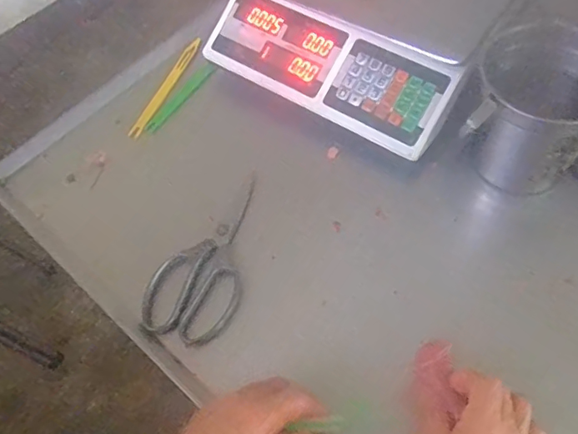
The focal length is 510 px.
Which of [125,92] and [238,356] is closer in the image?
[238,356]

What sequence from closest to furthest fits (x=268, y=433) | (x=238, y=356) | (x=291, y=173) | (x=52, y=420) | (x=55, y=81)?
(x=268, y=433), (x=238, y=356), (x=291, y=173), (x=52, y=420), (x=55, y=81)

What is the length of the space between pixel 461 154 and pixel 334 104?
0.159 m

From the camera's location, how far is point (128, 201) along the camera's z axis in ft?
2.143

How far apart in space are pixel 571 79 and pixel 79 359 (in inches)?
49.14

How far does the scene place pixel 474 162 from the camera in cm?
57.4

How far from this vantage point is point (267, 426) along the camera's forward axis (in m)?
0.378

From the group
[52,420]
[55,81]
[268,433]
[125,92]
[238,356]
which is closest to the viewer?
[268,433]

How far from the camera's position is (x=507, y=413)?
1.258 ft

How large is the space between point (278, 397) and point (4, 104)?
1778 millimetres

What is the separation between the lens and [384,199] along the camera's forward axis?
58.0 centimetres

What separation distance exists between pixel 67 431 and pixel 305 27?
44.56 inches

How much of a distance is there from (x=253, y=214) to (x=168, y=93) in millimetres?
224

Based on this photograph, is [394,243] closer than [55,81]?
Yes

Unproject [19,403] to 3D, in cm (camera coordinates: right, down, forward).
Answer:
(-64.8, 45.1, 129.0)

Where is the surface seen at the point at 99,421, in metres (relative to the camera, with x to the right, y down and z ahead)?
(-0.460, 0.498, 1.288)

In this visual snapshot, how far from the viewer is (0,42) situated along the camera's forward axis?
1.827 meters

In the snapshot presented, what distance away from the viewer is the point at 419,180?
58.7 centimetres

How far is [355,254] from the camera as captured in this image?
0.581 meters

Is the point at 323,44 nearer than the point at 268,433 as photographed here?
No

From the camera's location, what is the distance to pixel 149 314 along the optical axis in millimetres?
530

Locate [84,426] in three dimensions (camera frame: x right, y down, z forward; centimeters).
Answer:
(-49.3, 50.8, 128.0)

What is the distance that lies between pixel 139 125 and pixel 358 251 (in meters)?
0.322
